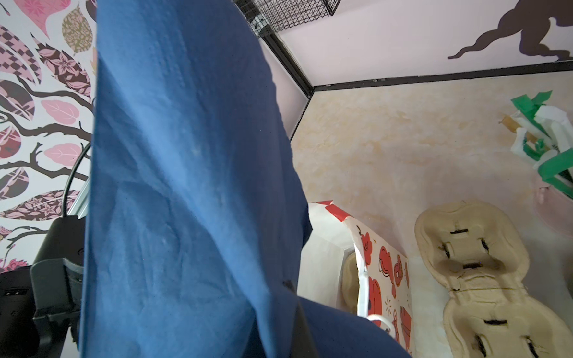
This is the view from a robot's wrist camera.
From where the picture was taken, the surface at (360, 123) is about 64.2 cm away.
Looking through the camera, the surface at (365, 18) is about 54.3 cm away.
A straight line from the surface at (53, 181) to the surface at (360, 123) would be 74.8 cm long.
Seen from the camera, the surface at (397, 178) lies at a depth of 51.7 cm.
